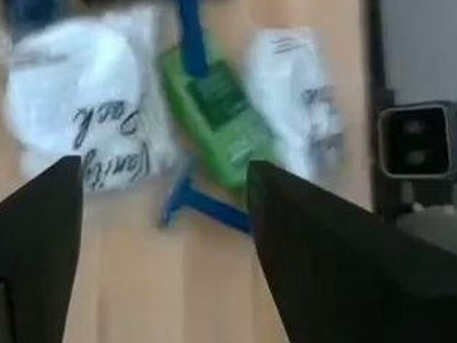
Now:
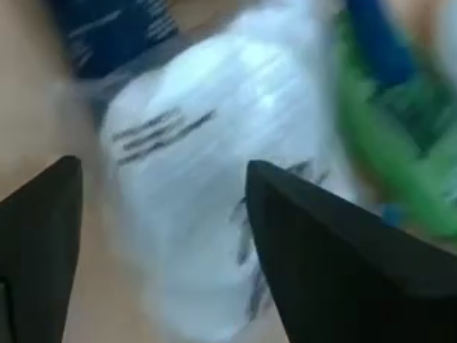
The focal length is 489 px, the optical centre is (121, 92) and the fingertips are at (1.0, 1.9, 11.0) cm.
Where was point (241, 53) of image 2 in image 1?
[95, 31]
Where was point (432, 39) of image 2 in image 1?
[237, 60]
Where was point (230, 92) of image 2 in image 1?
[82, 49]
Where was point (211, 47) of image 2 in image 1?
[79, 25]
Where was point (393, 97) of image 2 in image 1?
[202, 88]
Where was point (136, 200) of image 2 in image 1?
[14, 89]
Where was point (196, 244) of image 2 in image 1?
[51, 129]
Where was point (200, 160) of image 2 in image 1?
[57, 80]
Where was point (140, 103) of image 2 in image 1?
[29, 42]
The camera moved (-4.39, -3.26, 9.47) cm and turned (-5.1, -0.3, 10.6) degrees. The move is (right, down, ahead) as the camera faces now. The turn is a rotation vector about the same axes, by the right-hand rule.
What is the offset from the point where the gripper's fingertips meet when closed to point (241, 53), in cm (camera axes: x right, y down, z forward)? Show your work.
Same point in image 1: (95, 31)
Lens distortion: small
Corrected for the turn = (95, 31) rotated by (5.1, 0.3, -10.6) degrees = (82, -8)
Disparity in x = 82 - 241 = -159 px
Pixels from centre = 82 - 121 = -39 px
Depth = (focal length * move right - pixels from centre * move ahead) / disparity = (489 * (-4.39) - (-39) * 9.47) / (-159) = (-2146.71 - (-369.33)) / (-159) = -1777.38 / (-159) = 11.2 cm
Right of the camera = (x - centre x) * depth / focal length = (241 - 121) * 11.2 / 489 = 2.7 cm
Down from the camera = (y - centre y) * depth / focal length = (53 - 92) * 11.2 / 489 = -0.9 cm
Offset = (right, down, depth) - fingertips = (2.7, -0.9, 11.2) - (1.0, 1.9, 11.0) = (1.7, -2.8, 0.2) cm
Would the fingertips close on that exact spot? no
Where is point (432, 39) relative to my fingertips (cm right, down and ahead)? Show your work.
Same point in image 1: (237, 60)
Lens distortion: small
Corrected for the turn = (237, 60) rotated by (5.1, 0.3, -10.6) degrees = (229, -5)
Disparity in x = 229 - 432 = -203 px
Pixels from centre = 229 - 121 = 108 px
Depth = (focal length * move right - pixels from centre * move ahead) / disparity = (489 * (-4.39) - 108 * 9.47) / (-203) = (-2146.71 - 1022.76) / (-203) = -3169.47 / (-203) = 15.6 cm
Right of the camera = (x - centre x) * depth / focal length = (432 - 121) * 15.6 / 489 = 9.9 cm
Down from the camera = (y - centre y) * depth / focal length = (39 - 92) * 15.6 / 489 = -1.7 cm
Offset = (right, down, depth) - fingertips = (9.9, -1.7, 15.6) - (1.0, 1.9, 11.0) = (8.9, -3.6, 4.6) cm
Would the fingertips close on that exact spot? no
